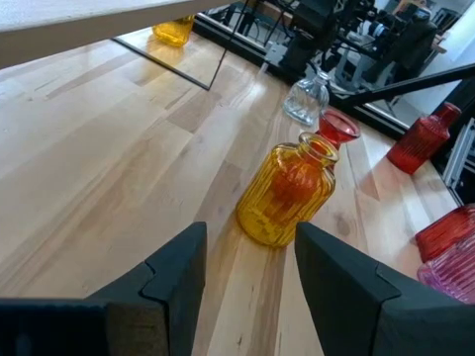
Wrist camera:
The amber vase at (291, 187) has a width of 5.8 cm.
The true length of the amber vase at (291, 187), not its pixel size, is 10.2 cm.
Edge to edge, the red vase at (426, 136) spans 5.5 cm.
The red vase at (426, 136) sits 53.8 cm from the camera.
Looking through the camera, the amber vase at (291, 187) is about 24.9 cm away.
